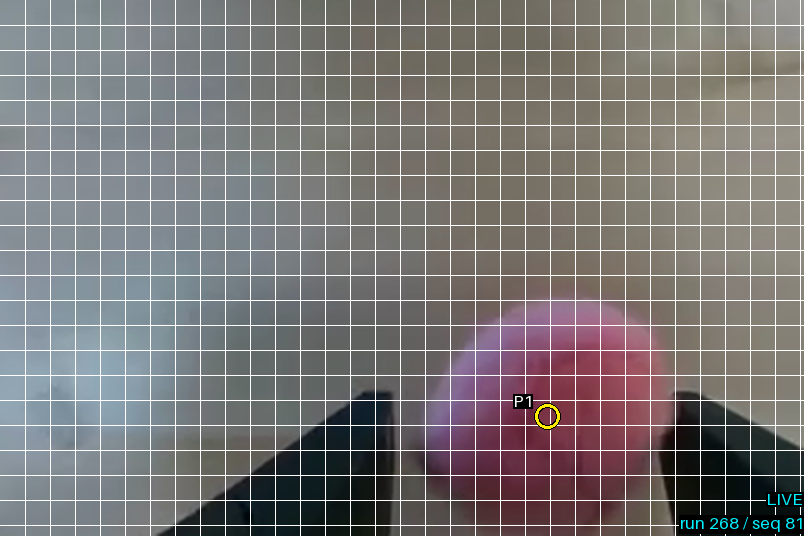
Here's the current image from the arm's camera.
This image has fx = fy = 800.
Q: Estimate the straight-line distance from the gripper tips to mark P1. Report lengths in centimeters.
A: 0.7
